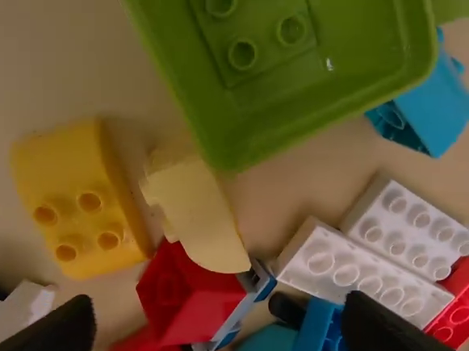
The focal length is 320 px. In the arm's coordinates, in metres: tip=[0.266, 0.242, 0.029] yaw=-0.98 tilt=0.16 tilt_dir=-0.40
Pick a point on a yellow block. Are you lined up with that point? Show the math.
Yellow block: pixel (81, 198)
Going straight down, the gripper lands at: (207, 253)
Error right in the picture ~ -0.046 m
Error up in the picture ~ 0.023 m
Picture right, in the arm's axes = (cos(yaw), sin(yaw)) = (cos(-0.98), sin(-0.98)) = (0.557, -0.830)
Picture up, in the arm's axes = (-sin(yaw), cos(yaw)) = (0.830, 0.557)
Move = error right * picture right + error up * picture up = -0.046 * (0.557, -0.830) + 0.023 * (0.830, 0.557) = (-0.007, 0.051) m
New position = tip + move = (0.266, 0.242) + (-0.007, 0.051) = (0.259, 0.293) m
Distance to move = sqrt((-0.007)**2 + 0.051**2) = 0.051 m
Lined up (within 0.02 m)? 0.051 >= 0.02, so no
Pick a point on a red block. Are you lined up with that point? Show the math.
Red block: pixel (178, 290)
Going straight down, the gripper lands at: (207, 253)
Error right in the picture ~ -0.013 m
Error up in the picture ~ -0.020 m
Picture right, in the arm's axes = (cos(yaw), sin(yaw)) = (cos(-0.98), sin(-0.98)) = (0.557, -0.830)
Picture up, in the arm's axes = (-sin(yaw), cos(yaw)) = (0.830, 0.557)
Move = error right * picture right + error up * picture up = -0.013 * (0.557, -0.830) + (-0.020) * (0.830, 0.557) = (-0.024, 0.000) m
New position = tip + move = (0.266, 0.242) + (-0.024, 0.000) = (0.242, 0.242) m
Distance to move = sqrt((-0.024)**2 + 0.000**2) = 0.024 m
Lined up (within 0.02 m)? 0.024 >= 0.02, so no
